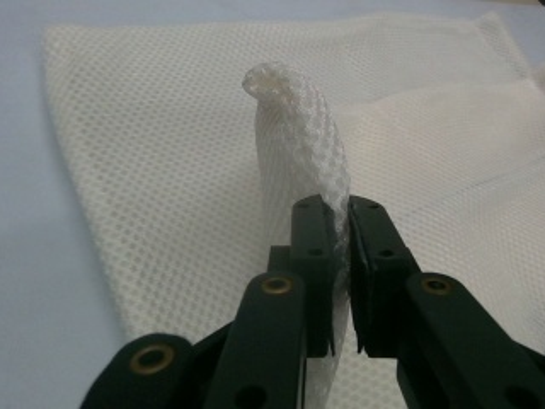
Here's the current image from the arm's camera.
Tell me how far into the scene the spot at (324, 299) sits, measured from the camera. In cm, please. 8.0 centimetres or so.
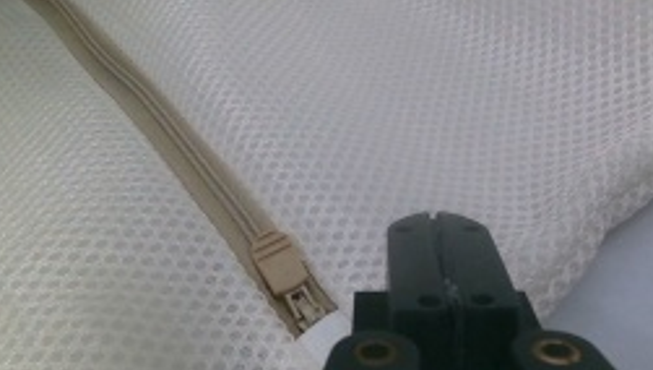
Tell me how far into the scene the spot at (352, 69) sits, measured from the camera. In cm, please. 21.0 centimetres or so.
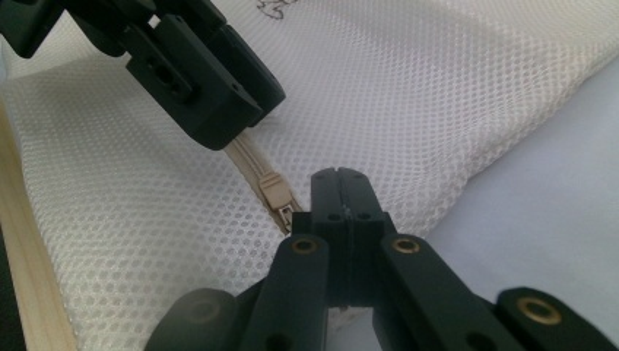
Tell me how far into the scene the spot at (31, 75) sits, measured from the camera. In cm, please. 18.9 centimetres or so.
